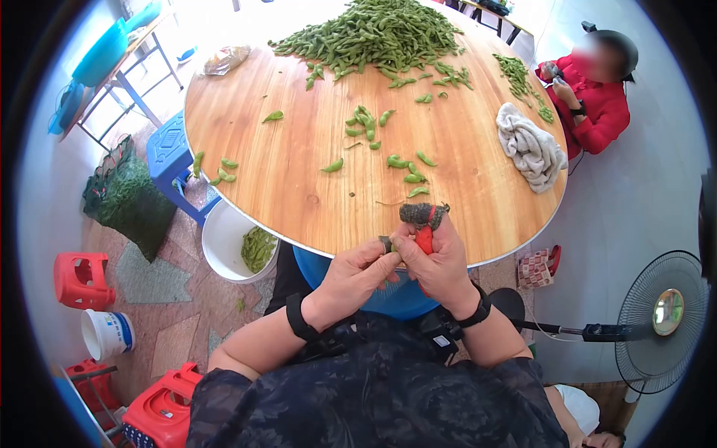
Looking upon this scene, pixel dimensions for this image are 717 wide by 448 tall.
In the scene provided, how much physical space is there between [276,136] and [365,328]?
0.359 m

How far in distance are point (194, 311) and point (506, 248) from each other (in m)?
1.349

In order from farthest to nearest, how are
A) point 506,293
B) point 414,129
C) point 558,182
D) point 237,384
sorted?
point 506,293
point 558,182
point 414,129
point 237,384

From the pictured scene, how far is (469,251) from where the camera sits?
35.2cm

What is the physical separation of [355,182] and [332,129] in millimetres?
110

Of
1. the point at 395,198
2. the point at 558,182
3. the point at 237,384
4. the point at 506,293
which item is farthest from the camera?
the point at 506,293

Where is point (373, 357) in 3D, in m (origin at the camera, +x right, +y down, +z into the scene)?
(0.008, 0.156, 0.241)

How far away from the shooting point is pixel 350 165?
360 millimetres

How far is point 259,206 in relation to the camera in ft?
1.066

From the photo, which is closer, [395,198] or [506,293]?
[395,198]

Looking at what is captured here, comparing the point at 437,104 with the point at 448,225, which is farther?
the point at 437,104

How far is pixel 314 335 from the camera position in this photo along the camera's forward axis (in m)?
0.264

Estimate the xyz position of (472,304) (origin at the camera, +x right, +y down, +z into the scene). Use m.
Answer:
(0.129, 0.096, 0.250)

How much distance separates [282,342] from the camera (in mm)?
248

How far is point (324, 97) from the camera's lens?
0.386 meters

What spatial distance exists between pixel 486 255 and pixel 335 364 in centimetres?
29.8

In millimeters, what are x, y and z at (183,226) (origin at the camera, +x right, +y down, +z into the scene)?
(-1021, 0, 968)

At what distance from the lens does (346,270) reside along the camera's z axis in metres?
0.253

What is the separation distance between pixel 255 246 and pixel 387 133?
874mm

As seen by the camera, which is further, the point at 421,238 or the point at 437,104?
the point at 437,104

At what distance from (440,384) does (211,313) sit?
1156mm

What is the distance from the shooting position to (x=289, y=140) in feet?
1.172

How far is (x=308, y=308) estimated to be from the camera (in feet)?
0.830
